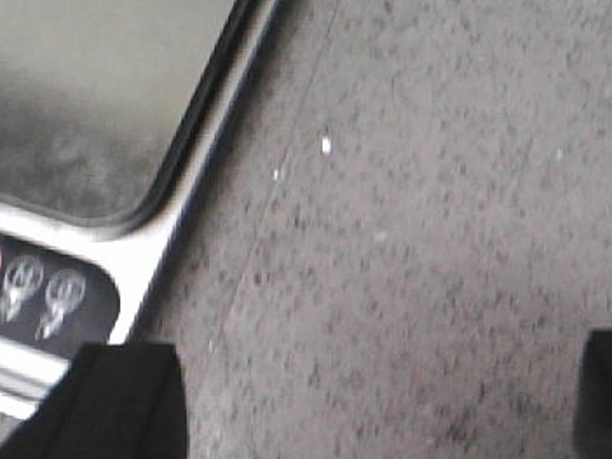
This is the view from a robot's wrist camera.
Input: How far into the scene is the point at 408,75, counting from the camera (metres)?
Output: 0.316m from the camera.
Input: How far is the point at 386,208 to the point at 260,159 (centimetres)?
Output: It comes to 4.9cm.
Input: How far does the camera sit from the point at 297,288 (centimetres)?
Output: It's 29.5cm away.
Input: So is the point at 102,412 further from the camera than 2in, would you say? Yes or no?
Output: Yes
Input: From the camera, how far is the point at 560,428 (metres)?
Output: Maybe 0.276m.
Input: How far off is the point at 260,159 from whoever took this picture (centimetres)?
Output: 31.0cm, roughly.
